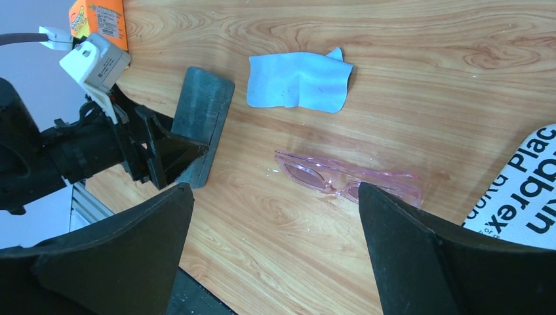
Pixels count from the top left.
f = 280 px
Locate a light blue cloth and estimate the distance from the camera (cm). (298,79), 30.3 centimeters
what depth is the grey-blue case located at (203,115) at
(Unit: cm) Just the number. 36.1
